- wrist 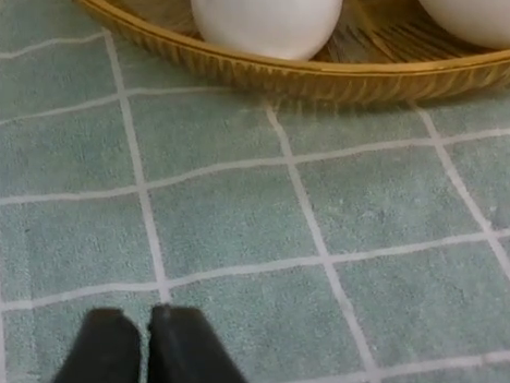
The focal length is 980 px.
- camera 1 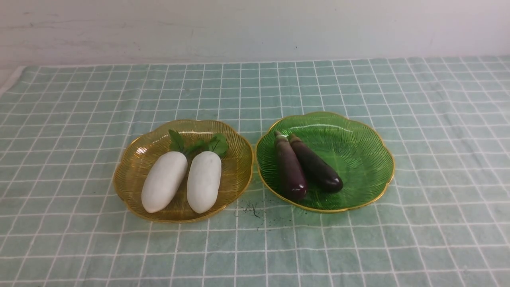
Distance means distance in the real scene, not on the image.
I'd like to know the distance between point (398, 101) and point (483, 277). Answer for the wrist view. 6.6 cm
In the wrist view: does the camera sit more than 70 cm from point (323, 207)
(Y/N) N
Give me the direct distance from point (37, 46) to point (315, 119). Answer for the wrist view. 10.8 cm
